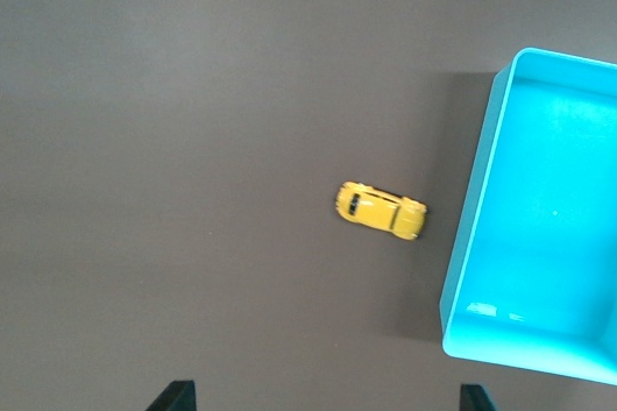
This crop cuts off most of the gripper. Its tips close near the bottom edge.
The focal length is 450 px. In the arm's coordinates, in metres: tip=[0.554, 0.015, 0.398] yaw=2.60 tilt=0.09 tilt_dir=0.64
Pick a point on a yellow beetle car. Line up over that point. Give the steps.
Yellow beetle car: at (367, 205)
Going straight down, the gripper lands at: (360, 216)
Error right in the picture ≈ 0.008 m
Error up in the picture ≈ 0.013 m
Picture right, in the arm's axes = (cos(yaw), sin(yaw)) = (cos(2.60), sin(2.60)) = (-0.857, 0.516)
Picture up, in the arm's axes = (-sin(yaw), cos(yaw)) = (-0.516, -0.857)
Move = error right * picture right + error up * picture up = 0.008 * (-0.857, 0.516) + 0.013 * (-0.516, -0.857) = (-0.014, -0.007) m
Target = tip + move = (0.554, 0.015) + (-0.014, -0.007) = (0.540, 0.008) m
Length of the move = sqrt((-0.014)^2 + (-0.007)^2) = 0.016 m
Lined up to begin with (within 0.02 m)? 0.016 < 0.02, so yes
